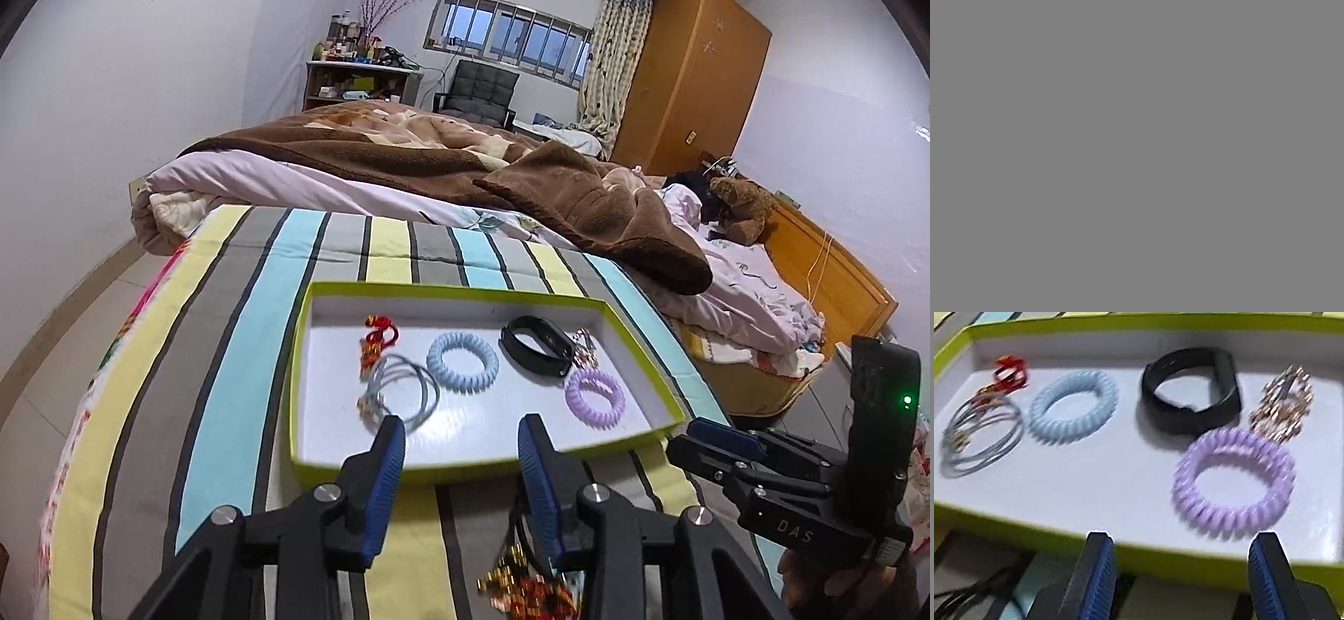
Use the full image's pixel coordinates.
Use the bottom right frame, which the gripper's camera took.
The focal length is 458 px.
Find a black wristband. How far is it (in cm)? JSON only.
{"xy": [1193, 388], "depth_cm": 26.4}
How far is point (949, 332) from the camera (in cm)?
39.3
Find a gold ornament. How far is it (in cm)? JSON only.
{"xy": [1286, 394], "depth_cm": 23.4}
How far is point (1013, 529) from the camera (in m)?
0.181
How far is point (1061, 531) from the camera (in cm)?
16.8
